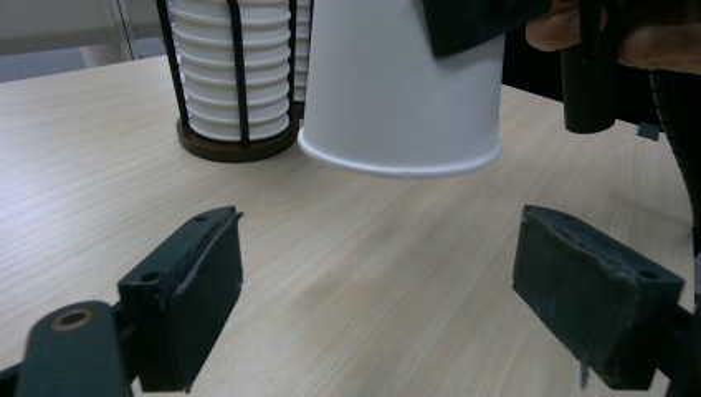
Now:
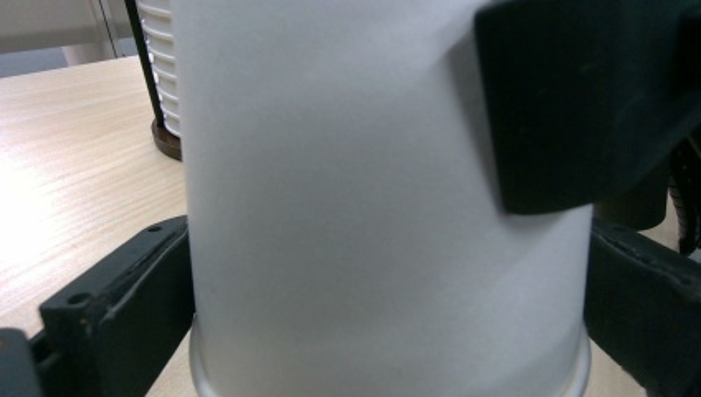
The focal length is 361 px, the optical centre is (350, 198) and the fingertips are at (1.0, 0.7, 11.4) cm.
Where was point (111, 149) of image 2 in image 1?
[138, 146]
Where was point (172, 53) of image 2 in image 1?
[199, 55]
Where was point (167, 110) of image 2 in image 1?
[192, 109]
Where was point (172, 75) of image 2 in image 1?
[200, 76]
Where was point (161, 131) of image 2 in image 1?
[185, 130]
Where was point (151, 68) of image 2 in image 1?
[178, 69]
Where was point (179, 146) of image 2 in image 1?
[204, 144]
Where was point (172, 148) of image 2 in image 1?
[197, 146]
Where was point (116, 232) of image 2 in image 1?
[146, 225]
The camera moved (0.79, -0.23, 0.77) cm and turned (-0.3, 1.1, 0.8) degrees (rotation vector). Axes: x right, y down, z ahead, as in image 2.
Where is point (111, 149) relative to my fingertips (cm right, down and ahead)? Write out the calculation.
Same point in image 1: (138, 146)
Lens distortion: small
Without the rotation = (138, 146) rotated by (0.3, -1.1, -0.8) degrees = (128, 147)
Parallax in x = 128 - 111 = 17 px
Pixels from centre = 128 - 350 = -222 px
Depth = (focal length · move right - pixels from centre · move ahead) / parallax = (361 · 0.79 - (-222) · 0.77) / 17 = (285.19 - (-170.94)) / 17 = 456.13 / 17 = 26.8 cm
Right of the camera ≈ -18.0 cm
Down from the camera ≈ -3.7 cm
Offset = (right, down, depth) - fingertips = (-18.0, -3.7, 26.8) - (1.0, 0.7, 11.4) = (-19.0, -4.4, 15.4) cm
If I closed now, would that point be between the fingertips? no
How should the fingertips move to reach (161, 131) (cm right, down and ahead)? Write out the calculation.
Same point in image 1: (185, 130)
Lens distortion: small, but there's too little parallax to triangulate reliably
Estimated depth ≈ 27.2 cm
Right of the camera ≈ -14.4 cm
Down from the camera ≈ -5.1 cm
Offset = (right, down, depth) - fingertips = (-14.4, -5.1, 27.2) - (1.0, 0.7, 11.4) = (-15.4, -5.8, 15.8) cm
If I closed now, would that point be between the fingertips? no
